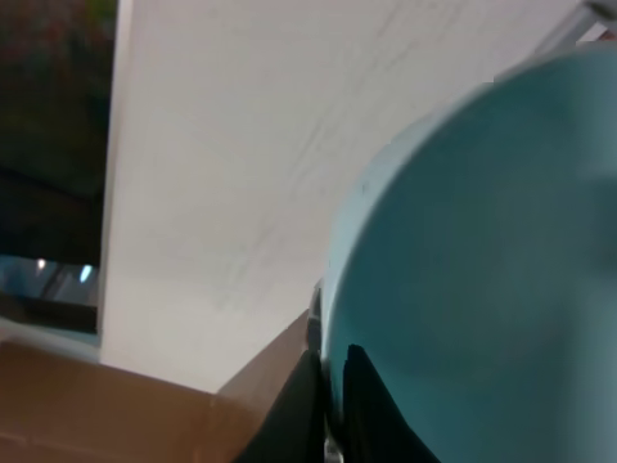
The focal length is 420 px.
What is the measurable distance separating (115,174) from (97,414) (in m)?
0.91

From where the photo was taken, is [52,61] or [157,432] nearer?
[157,432]

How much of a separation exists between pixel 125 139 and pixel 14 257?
69.1 cm

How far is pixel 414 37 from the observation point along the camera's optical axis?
1.136ft

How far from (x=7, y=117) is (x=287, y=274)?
1.38 m

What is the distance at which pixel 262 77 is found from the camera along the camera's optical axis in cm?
40.4

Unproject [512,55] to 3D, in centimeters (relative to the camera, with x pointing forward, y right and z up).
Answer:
(34.3, 17.2, 14.8)

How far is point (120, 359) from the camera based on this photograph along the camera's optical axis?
1.20 metres

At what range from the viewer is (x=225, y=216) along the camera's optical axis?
58.6 centimetres

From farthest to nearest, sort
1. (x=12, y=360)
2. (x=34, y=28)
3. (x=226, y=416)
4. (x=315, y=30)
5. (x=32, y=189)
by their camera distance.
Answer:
(x=34, y=28) → (x=32, y=189) → (x=12, y=360) → (x=226, y=416) → (x=315, y=30)

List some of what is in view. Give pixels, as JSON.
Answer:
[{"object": "small light-blue bowl", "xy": [535, 259]}]

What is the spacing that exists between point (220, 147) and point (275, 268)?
0.24m

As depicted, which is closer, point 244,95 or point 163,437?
point 244,95

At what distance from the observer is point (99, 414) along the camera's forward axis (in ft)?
3.85

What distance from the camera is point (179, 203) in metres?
0.58

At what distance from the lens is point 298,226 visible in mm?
574

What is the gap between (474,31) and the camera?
1.089 ft

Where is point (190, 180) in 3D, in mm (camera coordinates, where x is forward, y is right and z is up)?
(540, -150, 65)
